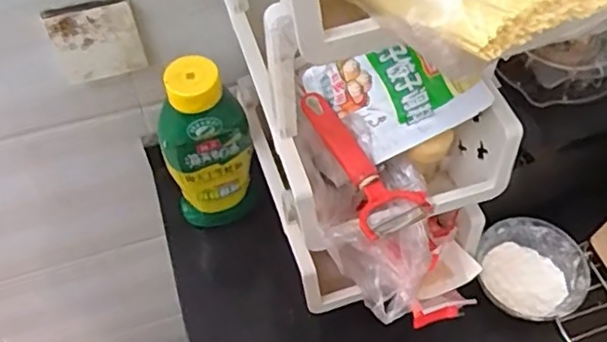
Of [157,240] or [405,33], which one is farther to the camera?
[157,240]

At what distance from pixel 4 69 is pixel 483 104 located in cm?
46.9

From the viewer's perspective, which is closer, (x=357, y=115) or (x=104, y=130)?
(x=357, y=115)

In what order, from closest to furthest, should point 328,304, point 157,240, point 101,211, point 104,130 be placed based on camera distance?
point 328,304
point 104,130
point 101,211
point 157,240

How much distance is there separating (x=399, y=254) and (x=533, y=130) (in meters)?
0.257

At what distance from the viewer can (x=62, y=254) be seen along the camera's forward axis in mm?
929

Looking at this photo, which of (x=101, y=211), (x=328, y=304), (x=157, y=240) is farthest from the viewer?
(x=157, y=240)

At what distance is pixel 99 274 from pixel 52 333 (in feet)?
0.698

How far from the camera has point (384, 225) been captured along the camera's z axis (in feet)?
1.705

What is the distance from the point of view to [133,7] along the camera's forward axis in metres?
0.614

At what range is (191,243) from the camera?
761 millimetres

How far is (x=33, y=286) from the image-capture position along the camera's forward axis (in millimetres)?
964

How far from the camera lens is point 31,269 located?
928 millimetres

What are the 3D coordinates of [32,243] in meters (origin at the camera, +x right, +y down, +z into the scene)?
(-0.390, 0.105, 0.882)

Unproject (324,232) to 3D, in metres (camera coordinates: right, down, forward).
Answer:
(0.017, 0.050, 0.495)

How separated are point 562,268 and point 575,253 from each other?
2.3 cm

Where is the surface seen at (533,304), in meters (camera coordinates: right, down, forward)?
(0.261, 0.152, 0.695)

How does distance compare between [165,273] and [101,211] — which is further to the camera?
[165,273]

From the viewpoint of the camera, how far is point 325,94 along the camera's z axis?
60.7cm

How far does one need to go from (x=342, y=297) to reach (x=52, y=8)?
410 mm

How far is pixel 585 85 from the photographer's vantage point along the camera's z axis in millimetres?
650

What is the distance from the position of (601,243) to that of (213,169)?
452mm

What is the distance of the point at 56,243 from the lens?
2.958ft
